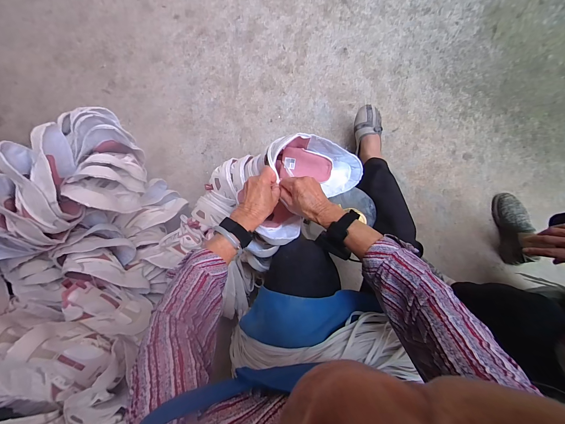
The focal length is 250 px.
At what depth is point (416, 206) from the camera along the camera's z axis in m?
0.89

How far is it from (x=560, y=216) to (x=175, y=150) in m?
1.15

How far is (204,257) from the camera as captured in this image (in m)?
0.39

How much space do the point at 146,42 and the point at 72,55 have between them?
0.773 feet

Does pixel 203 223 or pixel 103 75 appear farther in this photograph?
pixel 103 75

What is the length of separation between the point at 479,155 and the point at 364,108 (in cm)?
48.9

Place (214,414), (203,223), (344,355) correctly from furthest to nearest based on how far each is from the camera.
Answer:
1. (203,223)
2. (344,355)
3. (214,414)

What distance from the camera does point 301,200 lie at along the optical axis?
0.48 m

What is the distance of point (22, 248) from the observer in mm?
590

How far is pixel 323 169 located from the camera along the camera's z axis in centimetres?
60.4

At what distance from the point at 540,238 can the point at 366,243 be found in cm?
42.4

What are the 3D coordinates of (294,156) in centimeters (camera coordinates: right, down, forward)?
(2.9, -13.2, 59.7)

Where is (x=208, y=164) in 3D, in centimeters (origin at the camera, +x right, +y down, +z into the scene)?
(-24.4, -15.6, 83.2)

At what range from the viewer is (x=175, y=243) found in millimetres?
638

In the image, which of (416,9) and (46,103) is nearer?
(46,103)

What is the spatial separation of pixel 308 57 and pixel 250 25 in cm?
22.6

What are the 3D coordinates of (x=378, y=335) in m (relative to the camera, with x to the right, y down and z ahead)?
(0.171, 0.218, 0.445)

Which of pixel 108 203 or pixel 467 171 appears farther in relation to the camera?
pixel 467 171

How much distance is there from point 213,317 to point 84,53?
37.31 inches

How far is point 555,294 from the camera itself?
2.167 feet

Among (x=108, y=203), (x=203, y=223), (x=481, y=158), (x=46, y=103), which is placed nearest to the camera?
(x=108, y=203)

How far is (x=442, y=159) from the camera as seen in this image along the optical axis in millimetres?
890

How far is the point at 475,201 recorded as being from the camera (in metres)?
0.90
